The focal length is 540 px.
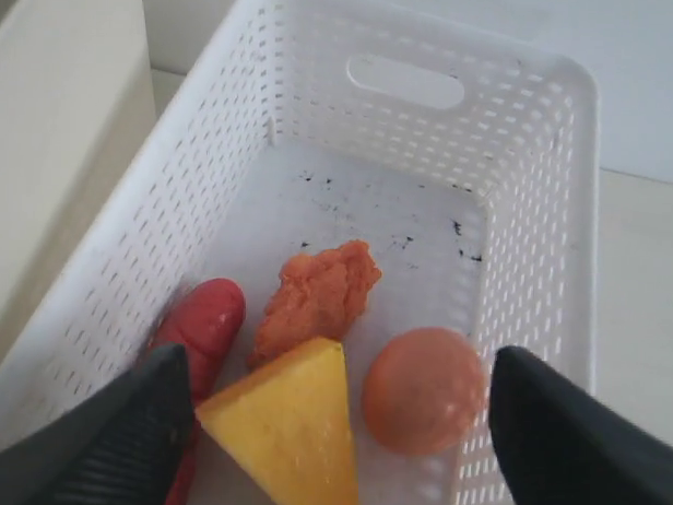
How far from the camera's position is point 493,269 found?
248 millimetres

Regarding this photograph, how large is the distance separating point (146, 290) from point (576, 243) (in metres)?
0.148

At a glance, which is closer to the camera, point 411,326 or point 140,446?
point 140,446

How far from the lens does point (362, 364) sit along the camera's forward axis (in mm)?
230

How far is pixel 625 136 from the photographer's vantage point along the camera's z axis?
284mm

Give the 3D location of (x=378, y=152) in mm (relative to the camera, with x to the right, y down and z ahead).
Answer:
(22, -52, 276)

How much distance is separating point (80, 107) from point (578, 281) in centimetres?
16.1

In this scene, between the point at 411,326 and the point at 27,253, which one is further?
the point at 411,326

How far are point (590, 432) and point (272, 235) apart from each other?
0.189 meters

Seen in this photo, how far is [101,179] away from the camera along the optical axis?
0.195 meters

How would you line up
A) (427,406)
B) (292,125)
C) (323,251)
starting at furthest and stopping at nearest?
(292,125), (323,251), (427,406)

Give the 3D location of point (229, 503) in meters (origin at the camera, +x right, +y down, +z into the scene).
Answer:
(-0.038, 0.089, 0.197)

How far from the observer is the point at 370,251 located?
0.846 feet

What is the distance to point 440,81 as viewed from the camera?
23.9 centimetres

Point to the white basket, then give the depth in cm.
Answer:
[516,136], 24.1 cm

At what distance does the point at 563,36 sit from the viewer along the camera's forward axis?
0.243m

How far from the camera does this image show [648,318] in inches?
10.36

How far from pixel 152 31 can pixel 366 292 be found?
0.612 feet
